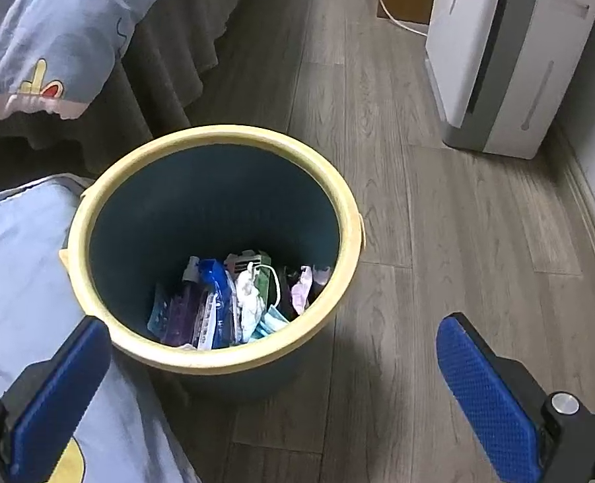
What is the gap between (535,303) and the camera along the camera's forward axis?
0.60 m

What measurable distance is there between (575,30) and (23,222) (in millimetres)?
897

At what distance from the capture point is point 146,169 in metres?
0.40

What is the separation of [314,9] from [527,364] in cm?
121.9

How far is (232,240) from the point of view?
0.52 metres

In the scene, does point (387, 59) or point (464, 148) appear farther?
point (387, 59)

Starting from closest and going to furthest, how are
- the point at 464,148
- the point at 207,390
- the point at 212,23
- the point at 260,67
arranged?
the point at 207,390 → the point at 212,23 → the point at 464,148 → the point at 260,67

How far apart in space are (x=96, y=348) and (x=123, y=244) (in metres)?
0.33

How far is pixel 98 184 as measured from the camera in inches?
14.13

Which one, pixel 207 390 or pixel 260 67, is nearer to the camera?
pixel 207 390

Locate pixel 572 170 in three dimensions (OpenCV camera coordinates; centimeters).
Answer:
(58.2, -13.5, 70.3)

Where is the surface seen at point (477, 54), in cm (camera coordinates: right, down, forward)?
(33.6, -33.4, 63.5)

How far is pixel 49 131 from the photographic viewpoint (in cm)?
53.7

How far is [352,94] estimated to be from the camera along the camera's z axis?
906mm

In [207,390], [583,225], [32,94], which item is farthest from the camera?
[583,225]

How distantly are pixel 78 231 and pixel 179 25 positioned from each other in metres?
0.41

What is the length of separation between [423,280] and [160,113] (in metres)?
0.47

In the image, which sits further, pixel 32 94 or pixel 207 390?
pixel 207 390

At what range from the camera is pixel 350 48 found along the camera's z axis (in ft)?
3.44

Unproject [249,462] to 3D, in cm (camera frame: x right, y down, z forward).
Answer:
(-5.7, 28.3, 46.0)

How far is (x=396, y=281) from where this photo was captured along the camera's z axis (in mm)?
623

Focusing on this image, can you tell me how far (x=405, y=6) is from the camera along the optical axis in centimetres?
113.6

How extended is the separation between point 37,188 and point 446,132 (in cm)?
76.0
